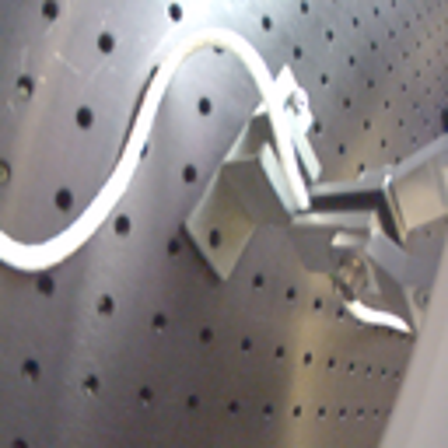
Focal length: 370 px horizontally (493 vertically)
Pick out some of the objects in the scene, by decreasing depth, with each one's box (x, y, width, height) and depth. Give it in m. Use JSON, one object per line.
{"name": "metal bracket", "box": [186, 66, 136, 214], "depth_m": 0.161}
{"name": "white cable", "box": [0, 28, 308, 245], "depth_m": 0.114}

